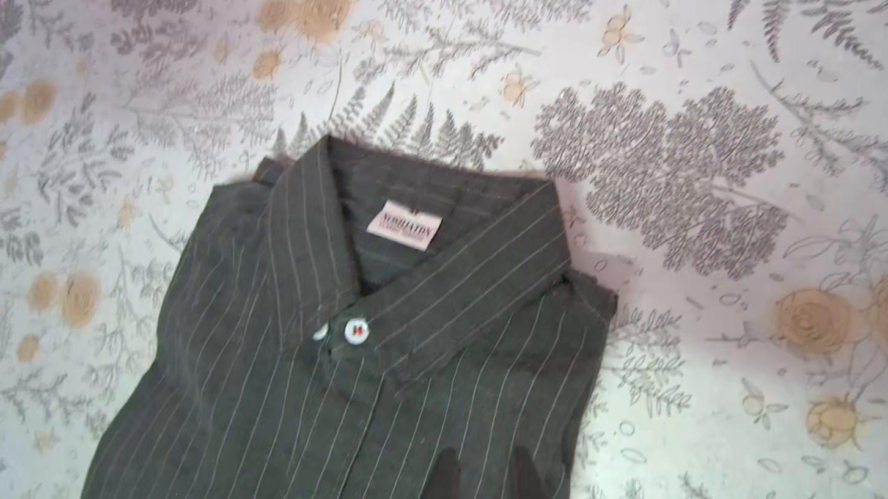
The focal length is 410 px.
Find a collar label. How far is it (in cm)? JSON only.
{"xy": [399, 223], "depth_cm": 21.8}
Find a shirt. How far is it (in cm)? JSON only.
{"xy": [277, 416], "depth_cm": 20.4}
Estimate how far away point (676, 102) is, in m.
0.220
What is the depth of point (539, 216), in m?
0.196
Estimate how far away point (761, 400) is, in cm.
18.5
